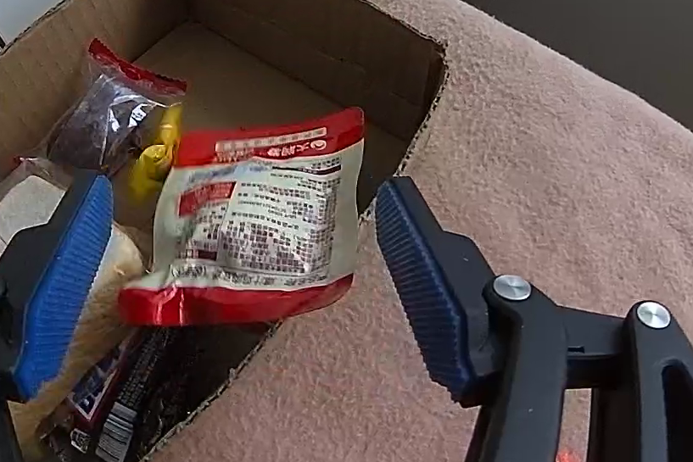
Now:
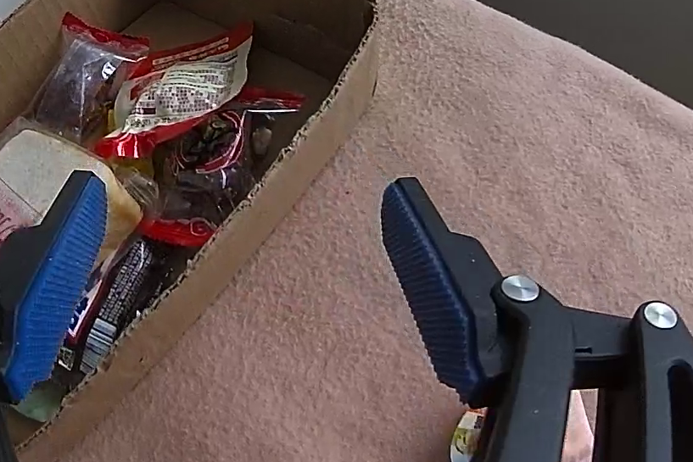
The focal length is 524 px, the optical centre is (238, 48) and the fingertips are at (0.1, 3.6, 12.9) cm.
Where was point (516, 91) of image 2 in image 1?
[576, 147]
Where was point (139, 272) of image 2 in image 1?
[162, 351]
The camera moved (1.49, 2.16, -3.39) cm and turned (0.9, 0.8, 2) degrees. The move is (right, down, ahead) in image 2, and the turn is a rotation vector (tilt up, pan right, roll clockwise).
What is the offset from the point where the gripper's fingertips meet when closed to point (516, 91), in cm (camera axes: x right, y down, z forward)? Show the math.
Match in image 1: (576, 147)
Lens distortion: too large to triangulate
Estimated depth ≈ 24.1 cm
Right of the camera ≈ 14.2 cm
Down from the camera ≈ 2.2 cm
Offset = (right, down, depth) - fingertips = (14.2, 2.2, 24.1) - (0.1, 3.6, 12.9) = (14.1, -1.4, 11.2) cm
If I closed now, would that point be between the fingertips? no
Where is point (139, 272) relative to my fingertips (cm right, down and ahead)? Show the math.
Match in image 1: (162, 351)
Lens distortion: too large to triangulate
Estimated depth ≈ 19.6 cm
Right of the camera ≈ -4.0 cm
Down from the camera ≈ 9.1 cm
Offset = (right, down, depth) - fingertips = (-4.0, 9.1, 19.6) - (0.1, 3.6, 12.9) = (-4.1, 5.5, 6.7) cm
If I closed now, would that point be between the fingertips? no
